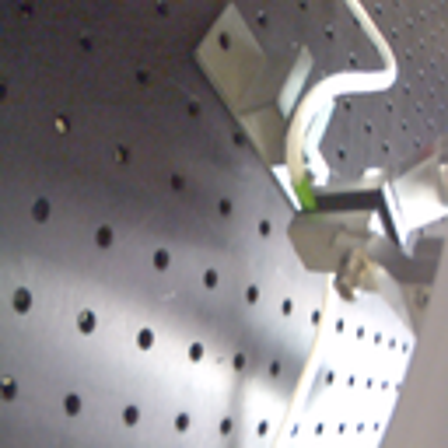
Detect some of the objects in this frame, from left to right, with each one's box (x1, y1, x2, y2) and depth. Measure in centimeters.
perforated metal panel: [0, 0, 448, 448]; 14.2 cm
metal bracket: [196, 4, 315, 164]; 15.5 cm

